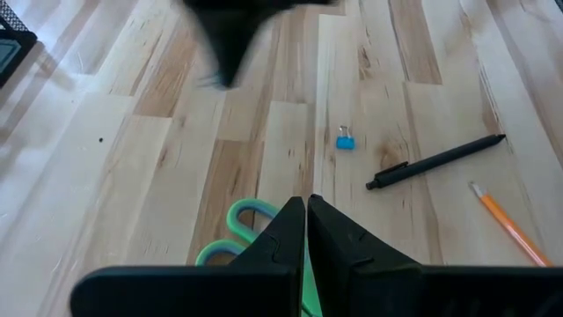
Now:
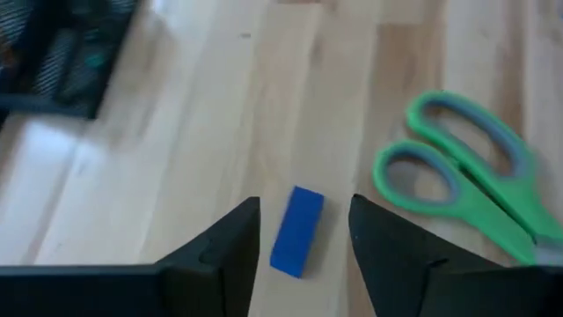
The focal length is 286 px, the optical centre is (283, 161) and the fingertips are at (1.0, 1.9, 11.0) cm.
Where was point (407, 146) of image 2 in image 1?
[223, 246]
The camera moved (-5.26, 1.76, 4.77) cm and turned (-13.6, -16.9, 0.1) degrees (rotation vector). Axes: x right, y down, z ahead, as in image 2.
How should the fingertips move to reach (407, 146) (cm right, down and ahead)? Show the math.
Same point in image 1: (223, 246)
Lens distortion: small
Corrected for the turn = (223, 246) rotated by (13.6, 16.9, -0.1) degrees = (309, 175)
Parallax in x = 309 - 407 = -98 px
Pixels from centre = 309 - 283 = 26 px
Depth = (focal length * move right - pixels from centre * move ahead) / parallax = (286 * (-5.26) - 26 * 4.77) / (-98) = (-1504.36 - 124.02) / (-98) = -1628.38 / (-98) = 16.6 cm
Right of the camera = (x - centre x) * depth / focal length = (407 - 283) * 16.6 / 286 = 7.2 cm
Down from the camera = (y - centre y) * depth / focal length = (146 - 161) * 16.6 / 286 = -0.9 cm
From the fingertips = (right, down, depth) - fingertips = (7.2, -0.9, 16.6) - (1.0, 1.9, 11.0) = (6.2, -2.8, 5.6) cm
Between the fingers? no
